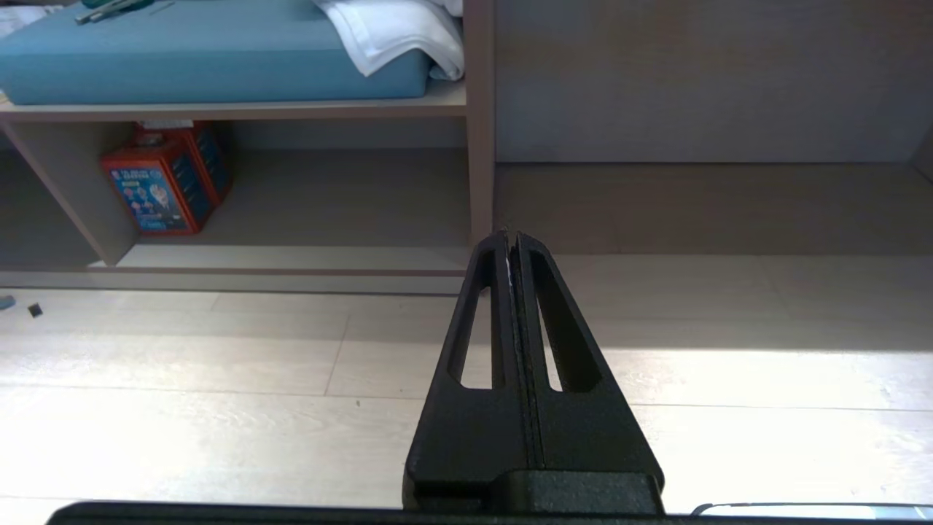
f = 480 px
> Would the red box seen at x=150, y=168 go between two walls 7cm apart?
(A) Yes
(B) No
(B) No
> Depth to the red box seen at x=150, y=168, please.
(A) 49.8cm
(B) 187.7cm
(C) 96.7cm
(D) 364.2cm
(C) 96.7cm
